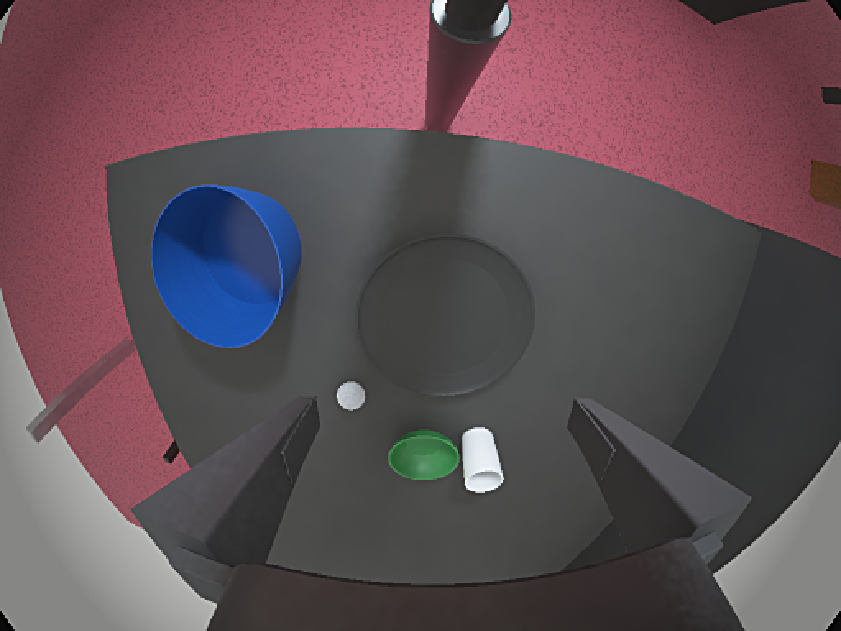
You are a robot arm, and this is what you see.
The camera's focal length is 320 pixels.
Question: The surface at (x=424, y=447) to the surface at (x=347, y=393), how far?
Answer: 0.18 m

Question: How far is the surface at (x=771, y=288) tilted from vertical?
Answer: 0 deg

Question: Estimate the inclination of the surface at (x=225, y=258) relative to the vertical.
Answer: 90 deg

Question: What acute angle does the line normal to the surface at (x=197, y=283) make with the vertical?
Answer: 79 deg

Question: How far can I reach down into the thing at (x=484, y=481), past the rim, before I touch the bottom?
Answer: 0.08 m

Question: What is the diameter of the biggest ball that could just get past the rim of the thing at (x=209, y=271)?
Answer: 0.18 m

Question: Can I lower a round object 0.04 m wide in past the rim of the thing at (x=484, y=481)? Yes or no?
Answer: Yes

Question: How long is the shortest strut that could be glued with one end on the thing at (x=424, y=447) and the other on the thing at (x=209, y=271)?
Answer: 0.25 m

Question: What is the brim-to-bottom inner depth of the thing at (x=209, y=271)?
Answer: 0.09 m

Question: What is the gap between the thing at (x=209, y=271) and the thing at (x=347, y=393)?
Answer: 0.14 m

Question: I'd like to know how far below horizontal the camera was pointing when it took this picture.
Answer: 65 deg

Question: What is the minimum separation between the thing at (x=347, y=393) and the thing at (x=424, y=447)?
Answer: 0.08 m

